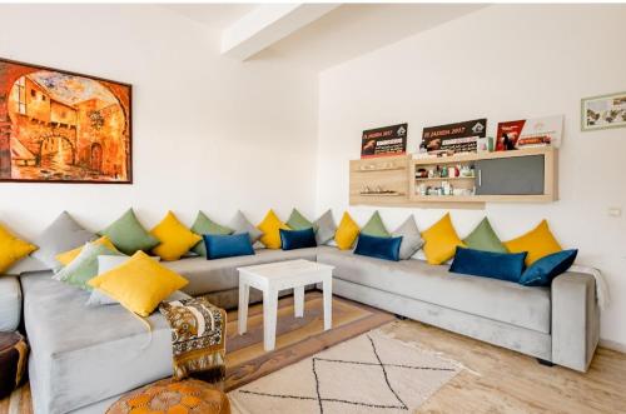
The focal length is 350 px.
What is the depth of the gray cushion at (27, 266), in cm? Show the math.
Edge pixels: (5, 274), (48, 267)
Physical size: about 37.1 cm
Size in pixels = sqrt((48 - 5)^2 + (274 - 267)^2) = 44 px
Distance = focal length * physical size / size in pixels = 350 * 37.1 / 44 = 295.1 cm
